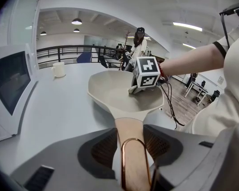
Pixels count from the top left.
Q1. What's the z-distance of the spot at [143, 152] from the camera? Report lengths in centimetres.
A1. 7.1 centimetres, roughly.

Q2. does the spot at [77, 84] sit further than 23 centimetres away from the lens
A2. yes

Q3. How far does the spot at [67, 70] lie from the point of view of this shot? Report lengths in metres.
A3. 0.501 metres, roughly.

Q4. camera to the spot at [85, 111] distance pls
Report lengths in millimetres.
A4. The camera is 240 millimetres from the spot at [85, 111].

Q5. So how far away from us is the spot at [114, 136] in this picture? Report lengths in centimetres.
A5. It's 8.5 centimetres away.

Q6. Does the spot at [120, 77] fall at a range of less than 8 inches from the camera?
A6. no

